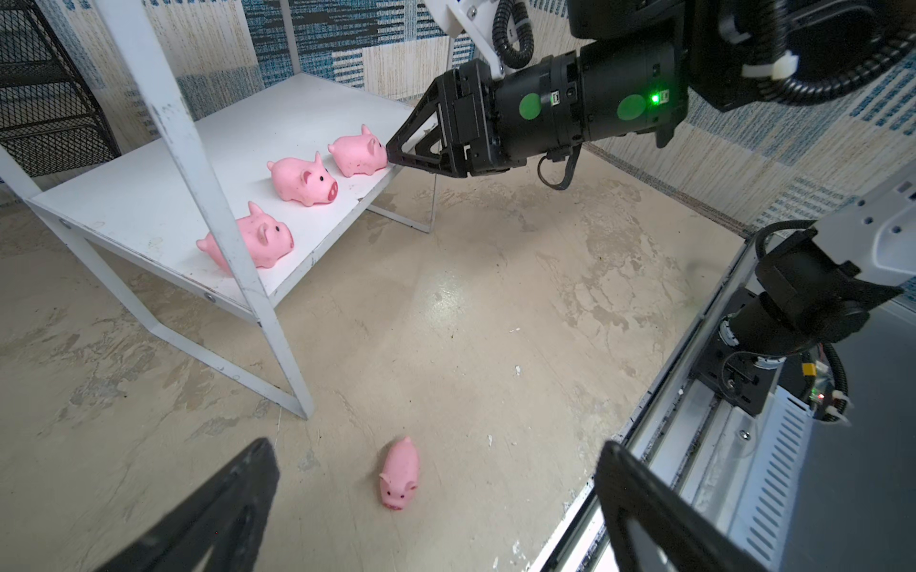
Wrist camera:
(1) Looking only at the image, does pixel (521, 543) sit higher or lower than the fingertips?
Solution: In the image, pixel (521, 543) appears lower than the fingertips.
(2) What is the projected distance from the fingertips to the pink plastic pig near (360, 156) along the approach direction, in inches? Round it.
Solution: 9 in or so.
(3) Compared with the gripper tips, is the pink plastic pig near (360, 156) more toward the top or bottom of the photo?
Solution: The pink plastic pig near (360, 156) is nearer the top of the photo than the gripper tips.
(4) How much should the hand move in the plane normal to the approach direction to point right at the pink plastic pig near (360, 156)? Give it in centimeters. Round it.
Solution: Go 6 cm left and 5 cm up.
